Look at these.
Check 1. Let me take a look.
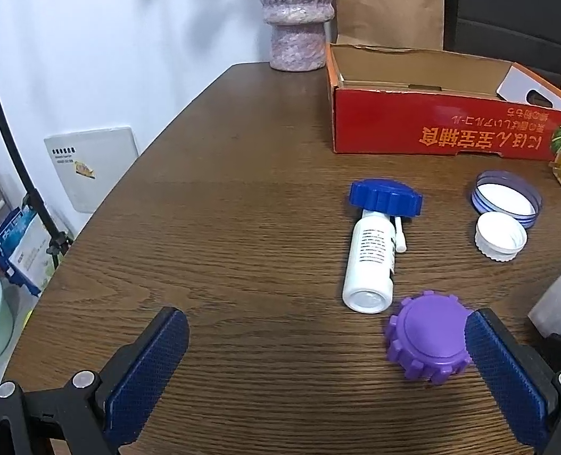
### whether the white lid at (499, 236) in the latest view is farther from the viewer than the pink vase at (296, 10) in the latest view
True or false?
False

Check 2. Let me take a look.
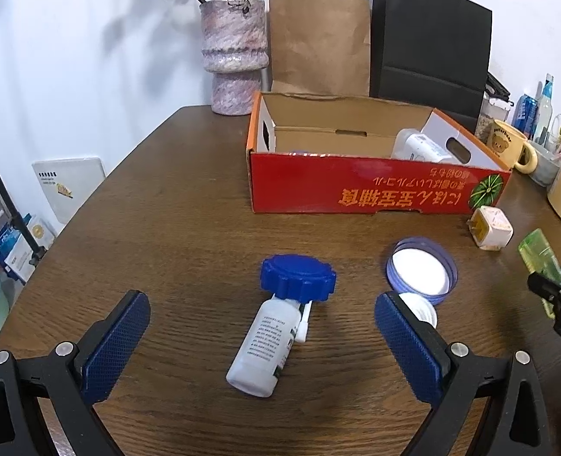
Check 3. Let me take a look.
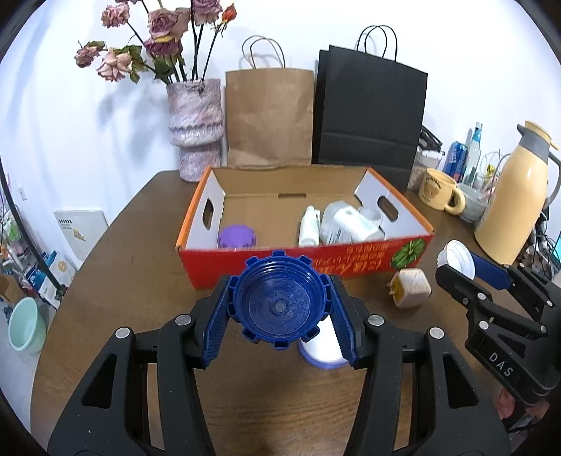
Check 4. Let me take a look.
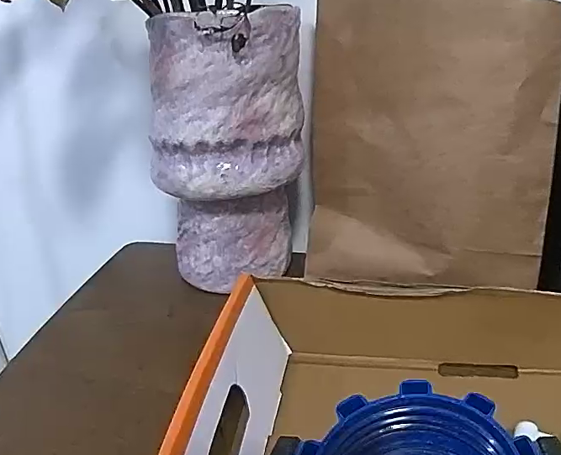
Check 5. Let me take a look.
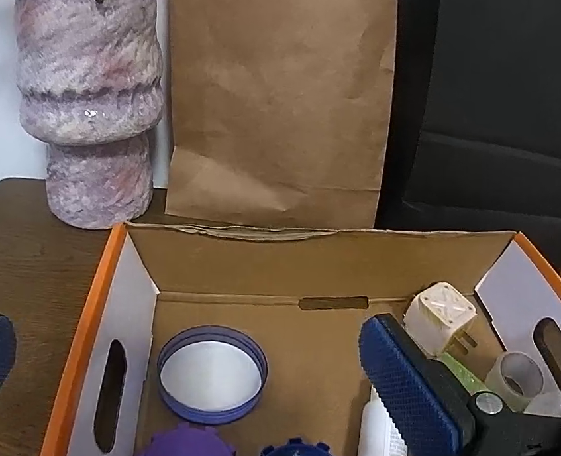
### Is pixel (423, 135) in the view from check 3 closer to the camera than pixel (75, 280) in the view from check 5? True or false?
False

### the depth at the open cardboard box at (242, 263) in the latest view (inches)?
11.3 in

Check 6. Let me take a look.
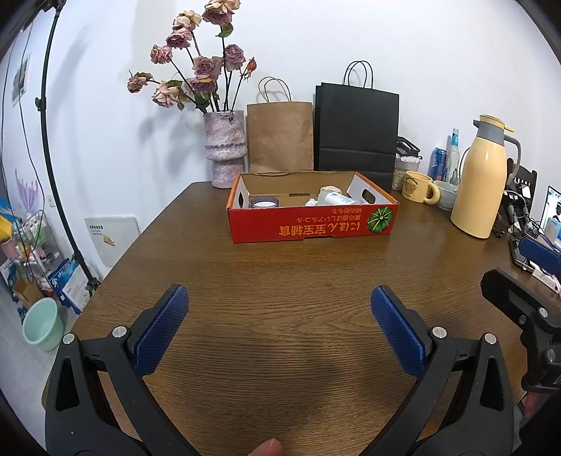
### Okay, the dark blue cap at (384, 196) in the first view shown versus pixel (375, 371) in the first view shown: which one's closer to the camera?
Pixel (375, 371) in the first view shown

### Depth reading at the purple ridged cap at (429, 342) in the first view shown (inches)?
5.8 in

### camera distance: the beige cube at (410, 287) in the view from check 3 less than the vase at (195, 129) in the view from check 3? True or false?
True

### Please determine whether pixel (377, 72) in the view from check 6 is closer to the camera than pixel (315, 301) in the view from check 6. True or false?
False

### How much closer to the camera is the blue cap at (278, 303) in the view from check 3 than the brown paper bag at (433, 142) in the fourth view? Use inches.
11.1 in

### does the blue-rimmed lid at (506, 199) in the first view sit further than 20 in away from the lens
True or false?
False

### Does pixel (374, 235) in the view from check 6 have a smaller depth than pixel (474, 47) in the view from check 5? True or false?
False

